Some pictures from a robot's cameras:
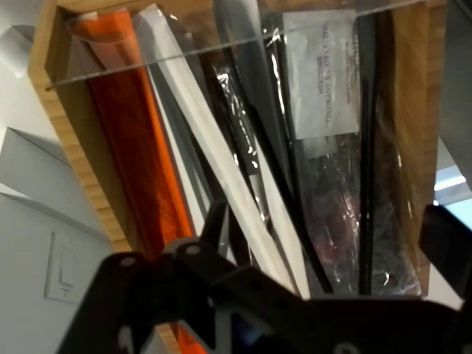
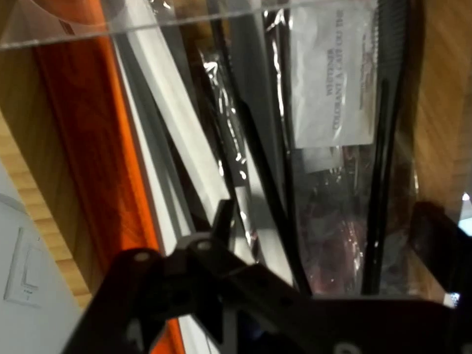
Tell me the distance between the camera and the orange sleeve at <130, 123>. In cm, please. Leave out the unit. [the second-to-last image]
18.5
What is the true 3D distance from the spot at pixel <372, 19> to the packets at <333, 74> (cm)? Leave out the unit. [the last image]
2.6
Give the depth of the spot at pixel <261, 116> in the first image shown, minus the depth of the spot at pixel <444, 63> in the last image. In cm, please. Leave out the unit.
6.6
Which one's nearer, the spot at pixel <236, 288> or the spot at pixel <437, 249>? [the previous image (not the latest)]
spot at pixel <236, 288>
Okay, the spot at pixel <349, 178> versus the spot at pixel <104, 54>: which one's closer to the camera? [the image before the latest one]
spot at pixel <104, 54>
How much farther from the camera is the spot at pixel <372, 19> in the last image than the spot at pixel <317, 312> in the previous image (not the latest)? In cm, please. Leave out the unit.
6.7
